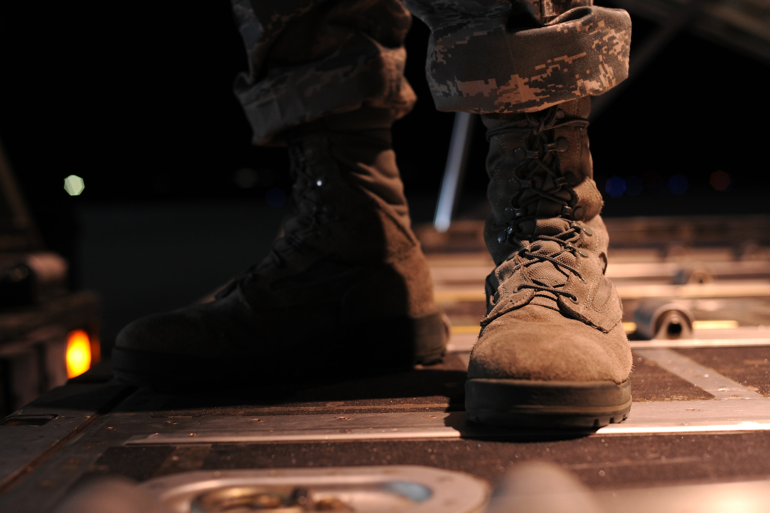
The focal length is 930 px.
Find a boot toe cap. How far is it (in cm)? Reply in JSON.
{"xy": [549, 352], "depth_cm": 61.1}
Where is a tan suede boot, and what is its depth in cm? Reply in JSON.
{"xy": [308, 287], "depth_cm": 77.6}
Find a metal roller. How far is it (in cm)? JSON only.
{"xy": [663, 319], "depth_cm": 92.3}
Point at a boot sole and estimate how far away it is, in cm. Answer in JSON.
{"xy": [305, 362], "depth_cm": 77.0}
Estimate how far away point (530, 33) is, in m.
0.67
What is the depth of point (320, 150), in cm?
79.7
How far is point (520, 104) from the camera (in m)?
0.68
